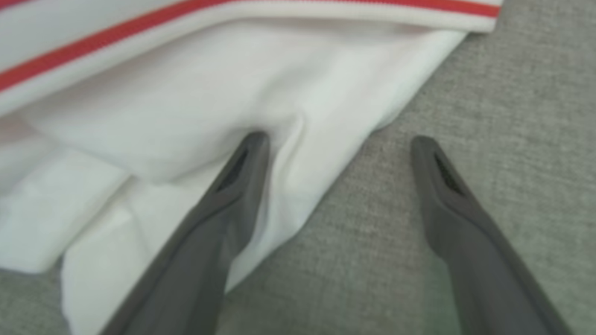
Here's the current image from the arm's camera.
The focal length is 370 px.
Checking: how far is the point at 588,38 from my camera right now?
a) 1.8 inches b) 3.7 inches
b)
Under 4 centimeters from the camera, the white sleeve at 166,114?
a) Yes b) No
b)
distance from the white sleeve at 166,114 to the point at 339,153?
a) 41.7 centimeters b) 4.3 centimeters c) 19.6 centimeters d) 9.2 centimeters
b)
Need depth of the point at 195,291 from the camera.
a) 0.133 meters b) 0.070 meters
b)
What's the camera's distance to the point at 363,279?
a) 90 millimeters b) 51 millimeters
a)
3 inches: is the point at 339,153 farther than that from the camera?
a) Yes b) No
a)
